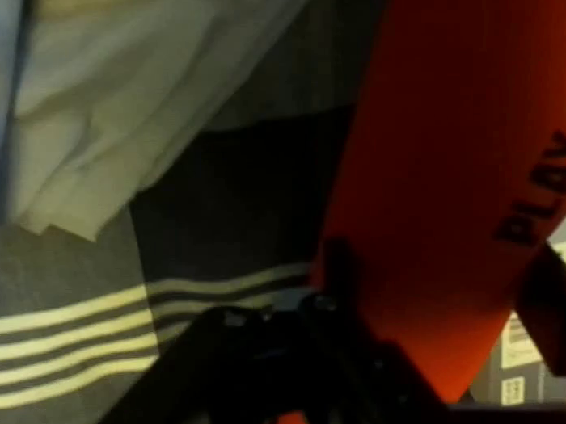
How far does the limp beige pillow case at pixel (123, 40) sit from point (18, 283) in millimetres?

My estimate is 103 mm.

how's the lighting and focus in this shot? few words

dim and blurry

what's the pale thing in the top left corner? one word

cloth

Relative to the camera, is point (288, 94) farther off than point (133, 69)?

Yep

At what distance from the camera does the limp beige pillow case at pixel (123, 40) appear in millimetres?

The limp beige pillow case at pixel (123, 40) sits about 166 mm away.

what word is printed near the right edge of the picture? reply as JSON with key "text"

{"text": "PLAY"}

